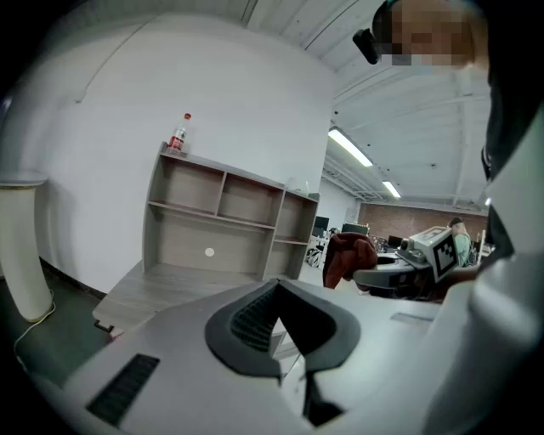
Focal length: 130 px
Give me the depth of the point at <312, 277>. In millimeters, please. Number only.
2233
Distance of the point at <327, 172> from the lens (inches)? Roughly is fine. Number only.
139
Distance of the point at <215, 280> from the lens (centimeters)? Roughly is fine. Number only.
61
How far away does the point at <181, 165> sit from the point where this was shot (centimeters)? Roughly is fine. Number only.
56
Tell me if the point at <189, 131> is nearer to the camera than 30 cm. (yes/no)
No
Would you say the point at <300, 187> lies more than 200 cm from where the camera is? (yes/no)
No
